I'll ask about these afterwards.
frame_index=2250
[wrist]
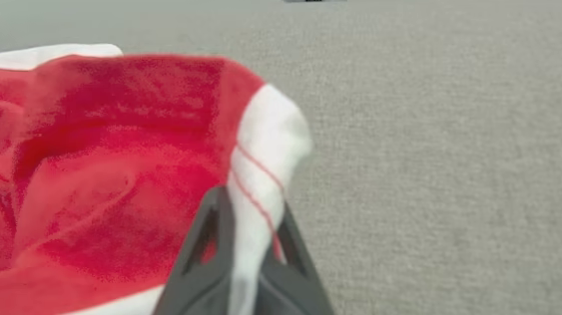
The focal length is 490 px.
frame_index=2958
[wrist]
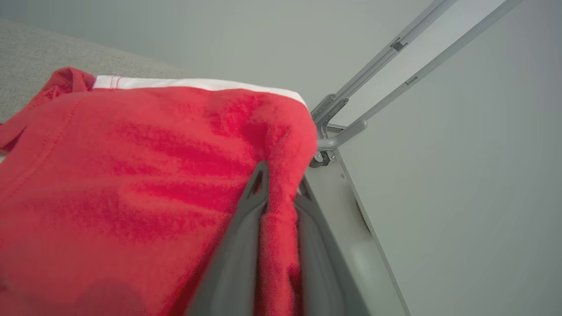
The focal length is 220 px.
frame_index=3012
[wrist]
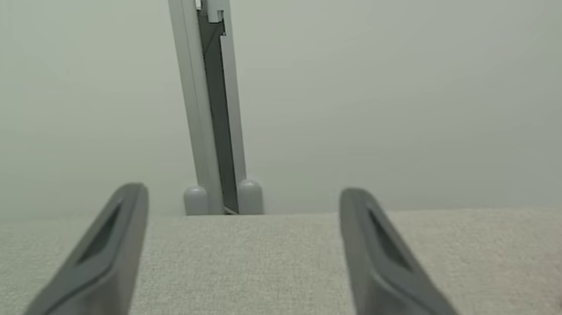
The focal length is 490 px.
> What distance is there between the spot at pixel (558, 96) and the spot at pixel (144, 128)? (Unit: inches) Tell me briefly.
Approximately 24.0 inches.
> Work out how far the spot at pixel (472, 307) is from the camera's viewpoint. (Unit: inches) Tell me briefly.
Roughly 11.2 inches.
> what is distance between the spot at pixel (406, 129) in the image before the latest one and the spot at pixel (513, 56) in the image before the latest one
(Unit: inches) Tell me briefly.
About 9.6 inches, straight-line.
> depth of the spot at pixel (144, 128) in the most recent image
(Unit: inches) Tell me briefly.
Close to 29.4 inches.
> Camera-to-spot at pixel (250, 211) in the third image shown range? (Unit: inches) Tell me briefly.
I'd say 31.5 inches.
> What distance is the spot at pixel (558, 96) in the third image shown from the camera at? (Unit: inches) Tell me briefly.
The depth is 28.4 inches.
